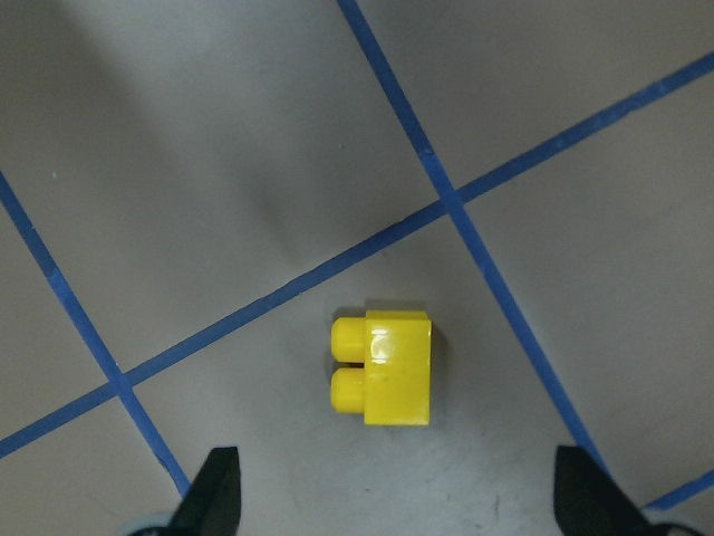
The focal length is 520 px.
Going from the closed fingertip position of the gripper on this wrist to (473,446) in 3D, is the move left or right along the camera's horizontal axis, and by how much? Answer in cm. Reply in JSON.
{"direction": "right", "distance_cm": 6.0}

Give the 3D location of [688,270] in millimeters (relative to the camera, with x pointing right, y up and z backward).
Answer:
(203, 0, -318)

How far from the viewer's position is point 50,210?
319mm

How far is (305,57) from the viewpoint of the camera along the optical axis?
0.309 m

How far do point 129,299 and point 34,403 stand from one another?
0.094 m

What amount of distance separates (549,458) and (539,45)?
255 millimetres

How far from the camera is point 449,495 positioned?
333mm

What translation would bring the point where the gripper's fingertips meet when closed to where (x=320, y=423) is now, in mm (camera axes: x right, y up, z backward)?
(-37, -40, -170)

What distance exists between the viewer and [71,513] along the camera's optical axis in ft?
1.109

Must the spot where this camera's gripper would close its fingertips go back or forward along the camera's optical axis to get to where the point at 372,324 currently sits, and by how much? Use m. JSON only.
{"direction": "forward", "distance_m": 0.129}

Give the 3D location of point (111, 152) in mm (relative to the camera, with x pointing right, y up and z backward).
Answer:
(-152, 72, -315)

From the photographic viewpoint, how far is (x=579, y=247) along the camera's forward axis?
0.317 meters

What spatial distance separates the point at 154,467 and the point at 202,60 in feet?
0.843

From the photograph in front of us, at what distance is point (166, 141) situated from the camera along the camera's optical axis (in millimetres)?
314

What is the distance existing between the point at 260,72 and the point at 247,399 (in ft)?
0.662

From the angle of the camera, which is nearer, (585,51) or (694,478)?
(585,51)

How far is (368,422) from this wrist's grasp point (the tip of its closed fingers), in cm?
13.8

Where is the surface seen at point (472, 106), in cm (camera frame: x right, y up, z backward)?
(6.7, 9.8, -31.0)

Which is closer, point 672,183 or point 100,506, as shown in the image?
point 672,183

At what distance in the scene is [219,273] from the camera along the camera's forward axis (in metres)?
0.322

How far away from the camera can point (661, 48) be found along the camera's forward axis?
0.305 meters

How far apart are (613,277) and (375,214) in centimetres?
15.1

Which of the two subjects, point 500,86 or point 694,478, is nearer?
point 500,86

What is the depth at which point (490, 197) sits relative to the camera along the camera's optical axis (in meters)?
0.315

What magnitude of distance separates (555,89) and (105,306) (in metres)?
0.306
